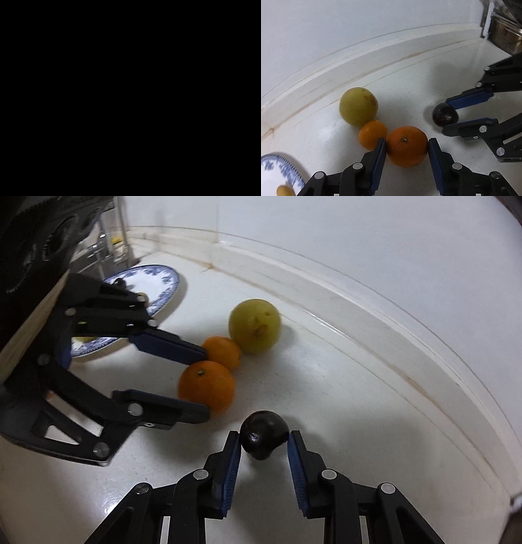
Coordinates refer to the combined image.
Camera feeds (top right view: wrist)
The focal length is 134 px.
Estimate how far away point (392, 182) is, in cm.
12.5
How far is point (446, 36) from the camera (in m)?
0.311
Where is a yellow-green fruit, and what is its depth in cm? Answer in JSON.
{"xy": [358, 105], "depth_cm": 14.1}
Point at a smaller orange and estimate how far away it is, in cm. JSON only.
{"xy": [372, 133], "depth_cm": 13.4}
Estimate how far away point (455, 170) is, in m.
0.072
